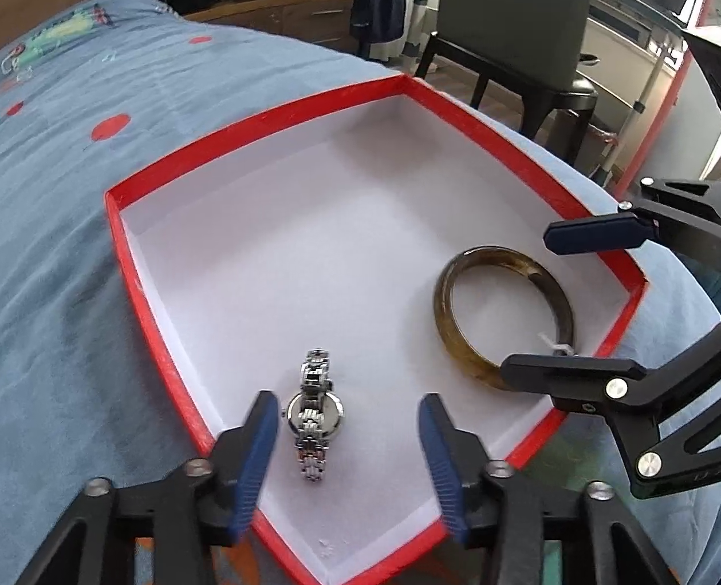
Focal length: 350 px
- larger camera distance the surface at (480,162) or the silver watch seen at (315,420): the surface at (480,162)
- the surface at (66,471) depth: 9.5 cm
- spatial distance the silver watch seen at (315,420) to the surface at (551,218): 16.6 cm
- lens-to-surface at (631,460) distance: 6.7 cm
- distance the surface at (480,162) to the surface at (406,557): 21.1 cm
